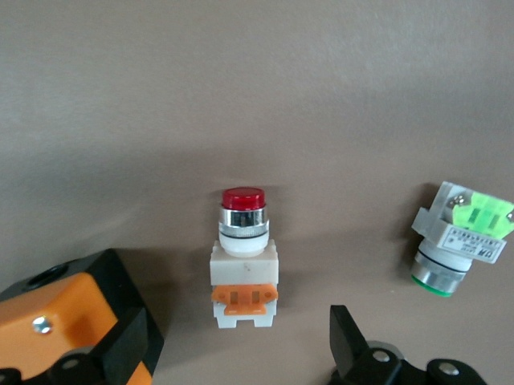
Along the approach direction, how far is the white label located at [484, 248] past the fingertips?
~0.8cm

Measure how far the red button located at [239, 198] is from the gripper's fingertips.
~6.1cm

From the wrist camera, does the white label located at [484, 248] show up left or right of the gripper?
Right

